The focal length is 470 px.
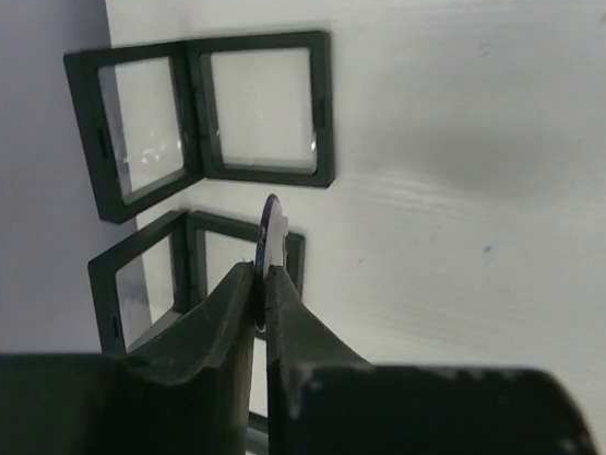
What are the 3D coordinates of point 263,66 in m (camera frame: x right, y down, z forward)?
(-0.018, -0.073, 0.213)

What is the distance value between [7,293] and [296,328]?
0.694ft

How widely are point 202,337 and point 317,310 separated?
0.178 metres

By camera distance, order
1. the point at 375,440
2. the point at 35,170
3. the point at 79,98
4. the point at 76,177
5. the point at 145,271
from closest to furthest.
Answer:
1. the point at 375,440
2. the point at 79,98
3. the point at 35,170
4. the point at 76,177
5. the point at 145,271

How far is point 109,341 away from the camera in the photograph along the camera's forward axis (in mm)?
223

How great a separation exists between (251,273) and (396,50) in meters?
0.115

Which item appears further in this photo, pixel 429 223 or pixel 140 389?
pixel 429 223

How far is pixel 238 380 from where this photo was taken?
99 mm

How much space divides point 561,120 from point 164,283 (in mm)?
232

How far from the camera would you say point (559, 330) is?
21.1 cm

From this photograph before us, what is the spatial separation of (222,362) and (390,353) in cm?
19.2

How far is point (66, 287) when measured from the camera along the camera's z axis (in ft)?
0.894

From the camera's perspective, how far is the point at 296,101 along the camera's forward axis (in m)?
0.214

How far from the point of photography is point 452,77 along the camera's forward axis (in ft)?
0.615

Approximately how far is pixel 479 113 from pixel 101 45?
200 mm

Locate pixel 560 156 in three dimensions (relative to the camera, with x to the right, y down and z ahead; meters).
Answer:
(0.098, -0.027, 0.184)

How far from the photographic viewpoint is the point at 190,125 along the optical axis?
23.3 cm

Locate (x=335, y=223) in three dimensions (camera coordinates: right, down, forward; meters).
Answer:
(0.016, -0.002, 0.234)

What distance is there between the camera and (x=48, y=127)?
243 mm

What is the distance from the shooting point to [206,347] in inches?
3.22

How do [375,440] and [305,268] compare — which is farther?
[305,268]

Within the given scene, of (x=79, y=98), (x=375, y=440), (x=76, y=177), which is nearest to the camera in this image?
(x=375, y=440)

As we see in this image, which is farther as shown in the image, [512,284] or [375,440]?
[512,284]
